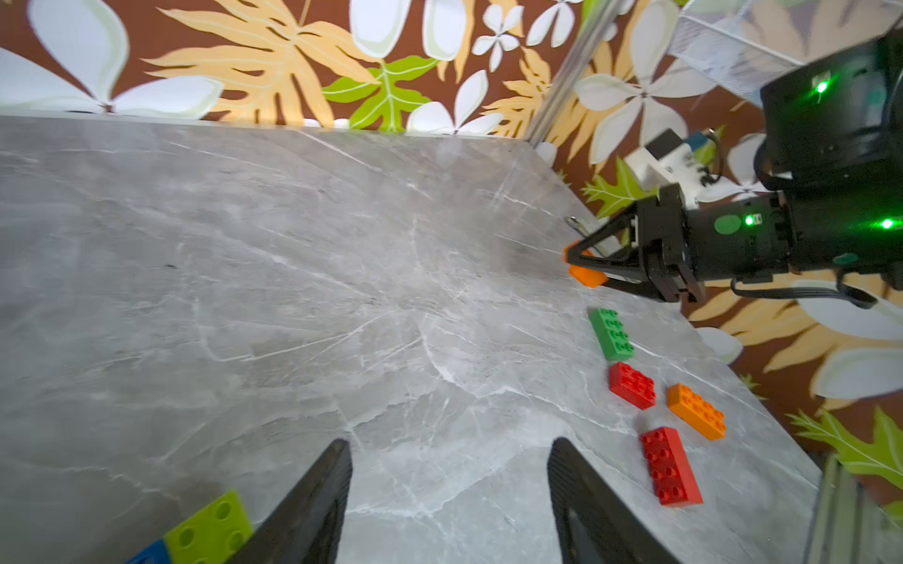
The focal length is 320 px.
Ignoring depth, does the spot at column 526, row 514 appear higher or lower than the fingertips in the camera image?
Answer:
lower
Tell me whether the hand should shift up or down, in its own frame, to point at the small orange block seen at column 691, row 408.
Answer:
down
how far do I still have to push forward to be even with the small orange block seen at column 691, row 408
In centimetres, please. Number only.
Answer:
21.6
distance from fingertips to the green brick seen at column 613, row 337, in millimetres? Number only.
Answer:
378
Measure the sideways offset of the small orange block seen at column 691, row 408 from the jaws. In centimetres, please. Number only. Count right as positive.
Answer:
+29.7
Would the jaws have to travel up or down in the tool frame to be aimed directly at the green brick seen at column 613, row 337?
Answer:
down
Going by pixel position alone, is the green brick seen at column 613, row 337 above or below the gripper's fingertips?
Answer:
above
